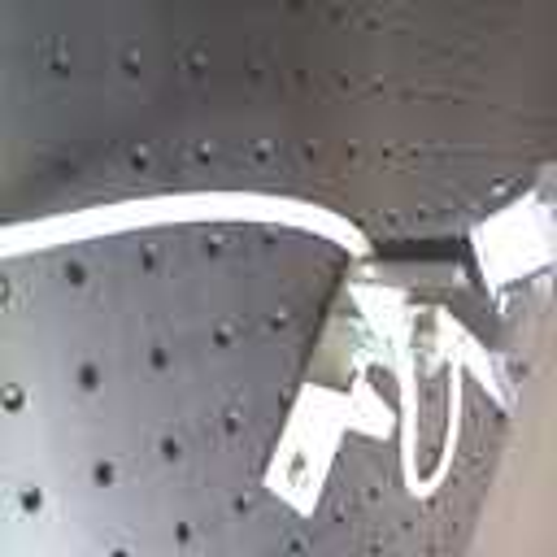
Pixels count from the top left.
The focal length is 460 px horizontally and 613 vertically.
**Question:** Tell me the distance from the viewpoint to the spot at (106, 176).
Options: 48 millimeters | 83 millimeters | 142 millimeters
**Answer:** 142 millimeters

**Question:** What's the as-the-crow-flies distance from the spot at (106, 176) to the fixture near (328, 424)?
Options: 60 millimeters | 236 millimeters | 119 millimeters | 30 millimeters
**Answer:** 119 millimeters

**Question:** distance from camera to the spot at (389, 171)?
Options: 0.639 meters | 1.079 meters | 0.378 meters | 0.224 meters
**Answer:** 0.224 meters

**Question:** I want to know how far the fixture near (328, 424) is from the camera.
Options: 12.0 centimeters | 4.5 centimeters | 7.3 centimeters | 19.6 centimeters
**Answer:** 19.6 centimeters

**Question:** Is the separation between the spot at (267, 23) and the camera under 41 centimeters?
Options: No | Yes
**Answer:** Yes

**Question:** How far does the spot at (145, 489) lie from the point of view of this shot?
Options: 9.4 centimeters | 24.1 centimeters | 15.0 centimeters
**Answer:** 15.0 centimeters

